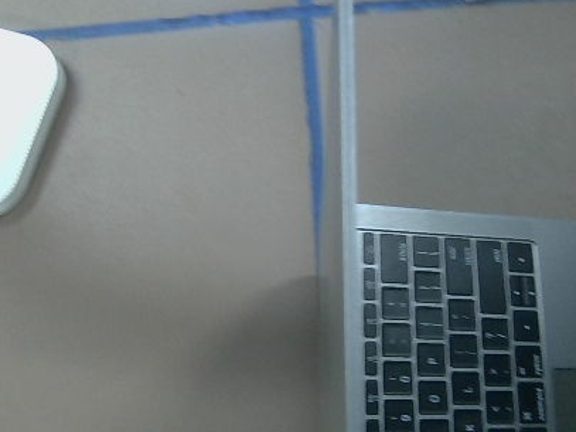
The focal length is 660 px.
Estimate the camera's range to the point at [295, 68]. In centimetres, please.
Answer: Close to 42.4 centimetres.
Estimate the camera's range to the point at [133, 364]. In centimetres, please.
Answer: Close to 37.5 centimetres.
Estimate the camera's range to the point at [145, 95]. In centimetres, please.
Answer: Close to 42.2 centimetres.
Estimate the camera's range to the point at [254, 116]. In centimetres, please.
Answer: Close to 41.5 centimetres.
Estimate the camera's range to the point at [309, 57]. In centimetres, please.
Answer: Close to 42.5 centimetres.
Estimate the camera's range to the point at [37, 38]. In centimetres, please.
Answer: Close to 43.5 centimetres.
